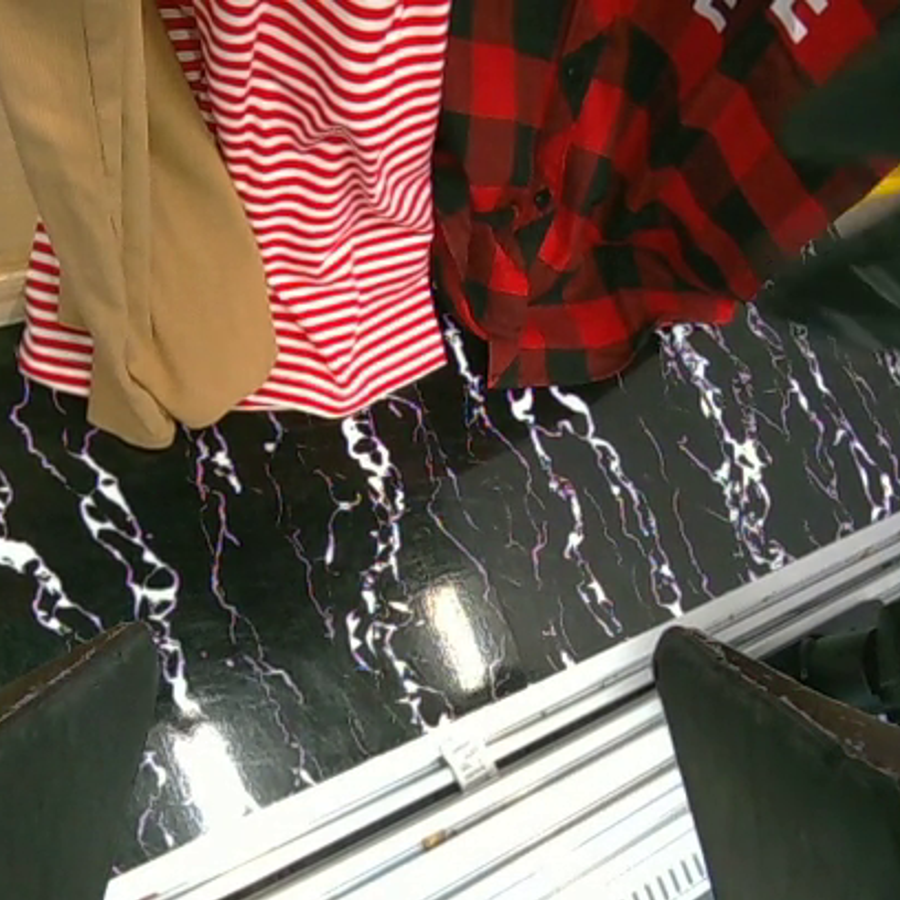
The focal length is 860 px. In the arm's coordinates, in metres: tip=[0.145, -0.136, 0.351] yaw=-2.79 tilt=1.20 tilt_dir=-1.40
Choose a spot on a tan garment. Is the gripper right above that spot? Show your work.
Tan garment: at (129, 181)
Where the gripper would land: (142, 746)
Gap right in the image ≈ -0.047 m
Gap up in the image ≈ 0.226 m
Image right, in the arm's axes = (cos(yaw), sin(yaw)) = (cos(-2.79), sin(-2.79)) = (-0.939, -0.344)
Image up, in the arm's axes = (-sin(yaw), cos(yaw)) = (0.344, -0.939)
Move = gap right * image right + gap up * image up = -0.047 * (-0.939, -0.344) + 0.226 * (0.344, -0.939) = (0.122, -0.196) m
New position = tip + move = (0.145, -0.136) + (0.122, -0.196) = (0.267, -0.332) m
Length of the move = sqrt(0.122^2 + (-0.196)^2) = 0.231 m
Lined up (within 0.02 m)? 0.231 >= 0.02, so no
